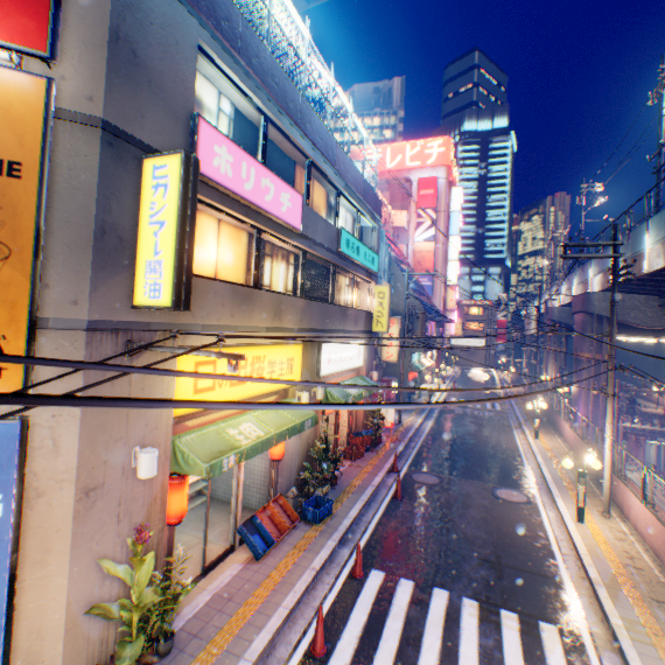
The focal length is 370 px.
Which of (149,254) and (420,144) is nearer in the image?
(149,254)

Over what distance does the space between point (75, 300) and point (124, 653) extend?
5.18m

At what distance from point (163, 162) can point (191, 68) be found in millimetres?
2518

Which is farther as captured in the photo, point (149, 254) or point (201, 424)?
point (201, 424)

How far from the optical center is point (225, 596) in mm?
8231

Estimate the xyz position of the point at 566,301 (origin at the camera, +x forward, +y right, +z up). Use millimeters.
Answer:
(34584, 21420, 2914)

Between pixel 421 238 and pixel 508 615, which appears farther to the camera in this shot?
pixel 421 238

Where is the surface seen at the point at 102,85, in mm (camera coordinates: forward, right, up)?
(5318, -3427, 3672)

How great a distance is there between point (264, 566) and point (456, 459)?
39.9 feet

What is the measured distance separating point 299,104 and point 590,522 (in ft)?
53.1

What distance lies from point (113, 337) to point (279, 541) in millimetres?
7484

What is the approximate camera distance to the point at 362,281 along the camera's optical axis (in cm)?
1977

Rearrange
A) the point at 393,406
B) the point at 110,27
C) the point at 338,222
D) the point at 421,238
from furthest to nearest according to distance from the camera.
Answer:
the point at 421,238
the point at 338,222
the point at 110,27
the point at 393,406

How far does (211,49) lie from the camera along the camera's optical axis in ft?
24.0

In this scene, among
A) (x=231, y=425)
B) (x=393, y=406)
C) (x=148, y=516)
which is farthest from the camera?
(x=231, y=425)

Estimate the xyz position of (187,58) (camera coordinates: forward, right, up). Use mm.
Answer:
(6742, -2737, 5155)

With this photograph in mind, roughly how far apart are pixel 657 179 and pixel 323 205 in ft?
55.9

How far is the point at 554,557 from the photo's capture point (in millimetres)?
10957

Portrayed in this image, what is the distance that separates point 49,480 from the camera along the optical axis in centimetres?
531

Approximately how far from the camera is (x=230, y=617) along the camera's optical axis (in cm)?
768

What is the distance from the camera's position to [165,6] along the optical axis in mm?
6190

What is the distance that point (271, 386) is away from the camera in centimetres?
1068

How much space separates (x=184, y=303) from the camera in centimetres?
596
